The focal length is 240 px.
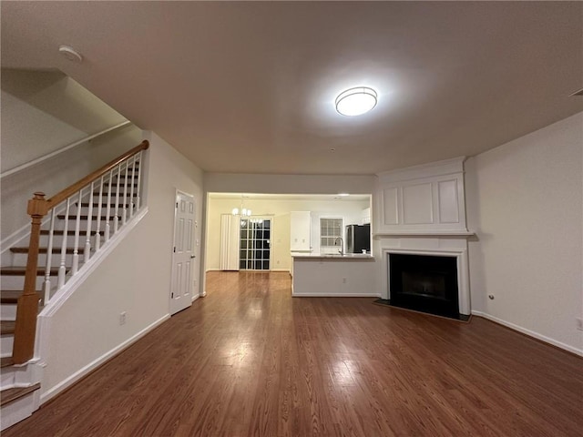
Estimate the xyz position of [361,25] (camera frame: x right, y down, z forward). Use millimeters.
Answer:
(444, -1232, 1519)

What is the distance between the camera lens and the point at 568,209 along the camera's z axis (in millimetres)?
2689

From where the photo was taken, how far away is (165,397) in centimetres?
185

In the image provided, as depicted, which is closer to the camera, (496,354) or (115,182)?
(496,354)

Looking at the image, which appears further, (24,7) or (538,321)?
(538,321)

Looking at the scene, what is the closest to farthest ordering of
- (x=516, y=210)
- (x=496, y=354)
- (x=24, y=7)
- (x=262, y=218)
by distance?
(x=24, y=7) < (x=496, y=354) < (x=516, y=210) < (x=262, y=218)

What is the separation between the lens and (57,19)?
150 cm

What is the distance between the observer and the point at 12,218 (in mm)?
2523

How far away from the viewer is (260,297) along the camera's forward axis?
499 cm

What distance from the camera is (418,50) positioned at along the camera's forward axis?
171 centimetres

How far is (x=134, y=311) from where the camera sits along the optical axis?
2809 millimetres

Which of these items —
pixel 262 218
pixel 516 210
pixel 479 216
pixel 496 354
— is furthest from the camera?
pixel 262 218

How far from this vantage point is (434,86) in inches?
83.4

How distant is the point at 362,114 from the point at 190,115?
6.20ft

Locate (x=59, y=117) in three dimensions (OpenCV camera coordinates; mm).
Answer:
(-2946, -1279, 3031)

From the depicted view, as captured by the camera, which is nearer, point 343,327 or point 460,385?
point 460,385

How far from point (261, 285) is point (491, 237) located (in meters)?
4.86

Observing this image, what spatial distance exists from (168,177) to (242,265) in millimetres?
5585

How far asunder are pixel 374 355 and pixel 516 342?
1.88 meters

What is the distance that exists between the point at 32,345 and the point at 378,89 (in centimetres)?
338

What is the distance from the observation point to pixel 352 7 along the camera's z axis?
1.41m

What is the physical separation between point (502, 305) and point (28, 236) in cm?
617

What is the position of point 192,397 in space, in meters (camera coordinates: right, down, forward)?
(-0.77, 1.39, 1.85)
